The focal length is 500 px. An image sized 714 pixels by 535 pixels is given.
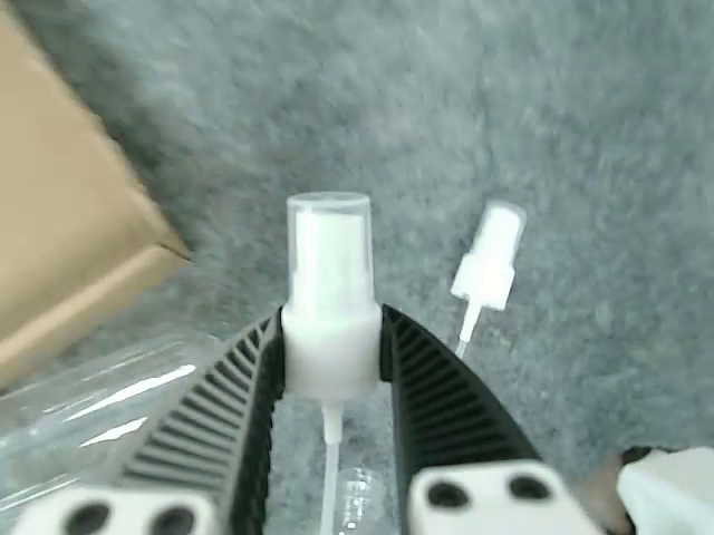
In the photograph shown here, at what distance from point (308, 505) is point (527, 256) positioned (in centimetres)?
13.3

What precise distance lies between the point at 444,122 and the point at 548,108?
0.145 ft

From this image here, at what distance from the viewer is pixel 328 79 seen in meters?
0.204

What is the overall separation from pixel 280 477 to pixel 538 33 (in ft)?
0.686

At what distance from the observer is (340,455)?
7.78 inches

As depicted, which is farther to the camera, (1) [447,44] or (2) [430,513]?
(1) [447,44]

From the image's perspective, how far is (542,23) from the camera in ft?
0.689

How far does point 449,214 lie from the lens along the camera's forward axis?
0.679 feet

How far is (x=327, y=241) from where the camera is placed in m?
0.109

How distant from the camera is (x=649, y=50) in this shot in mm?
213

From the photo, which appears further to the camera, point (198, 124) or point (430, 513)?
point (198, 124)

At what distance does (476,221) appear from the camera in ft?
0.681

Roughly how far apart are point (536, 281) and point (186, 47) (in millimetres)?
170

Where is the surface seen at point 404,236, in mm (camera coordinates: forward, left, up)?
(206, -20, 14)

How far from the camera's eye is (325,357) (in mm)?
116

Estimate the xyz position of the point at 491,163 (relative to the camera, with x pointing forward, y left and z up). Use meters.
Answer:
(0.208, -0.056, 0.045)

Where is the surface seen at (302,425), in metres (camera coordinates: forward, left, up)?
(0.200, 0.021, -0.061)

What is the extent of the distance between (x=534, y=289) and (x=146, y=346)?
0.158m

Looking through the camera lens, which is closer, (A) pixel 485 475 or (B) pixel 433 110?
(A) pixel 485 475

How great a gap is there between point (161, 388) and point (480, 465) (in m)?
0.152

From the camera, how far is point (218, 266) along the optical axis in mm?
200
